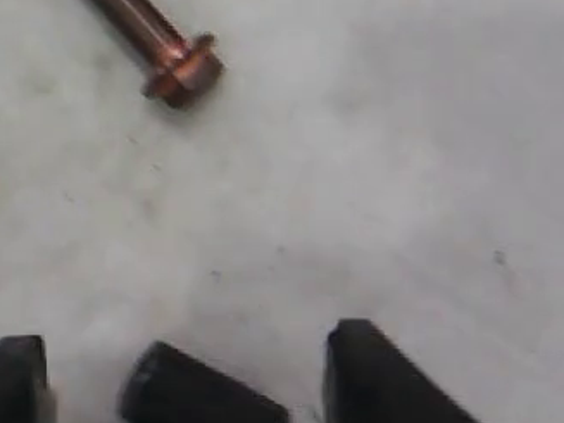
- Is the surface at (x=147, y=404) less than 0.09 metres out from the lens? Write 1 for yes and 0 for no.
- 0
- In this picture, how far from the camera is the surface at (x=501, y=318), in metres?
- Looks like 0.213 metres.
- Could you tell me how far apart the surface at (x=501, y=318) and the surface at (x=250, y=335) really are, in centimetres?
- Just about 6.1 centimetres.
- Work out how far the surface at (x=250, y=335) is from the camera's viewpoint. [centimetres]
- Roughly 19.7 centimetres from the viewpoint.
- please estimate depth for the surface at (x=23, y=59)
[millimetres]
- Somewhere near 185 millimetres.
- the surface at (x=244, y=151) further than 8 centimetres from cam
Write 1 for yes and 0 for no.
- 1
